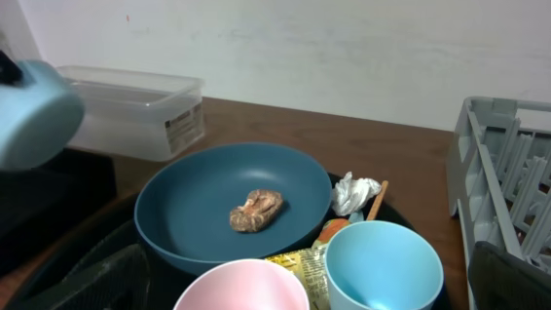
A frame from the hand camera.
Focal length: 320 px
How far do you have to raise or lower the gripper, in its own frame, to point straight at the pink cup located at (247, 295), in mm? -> Down: 103 mm
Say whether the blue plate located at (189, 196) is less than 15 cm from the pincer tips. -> No
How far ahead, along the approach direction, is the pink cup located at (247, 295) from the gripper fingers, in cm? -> 8.1 cm
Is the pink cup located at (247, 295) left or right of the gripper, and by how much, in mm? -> Left: 41 mm
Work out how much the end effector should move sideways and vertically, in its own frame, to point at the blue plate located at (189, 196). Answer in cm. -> Left: 14.5 cm, down: 13.2 cm
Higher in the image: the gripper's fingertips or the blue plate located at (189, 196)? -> The blue plate located at (189, 196)
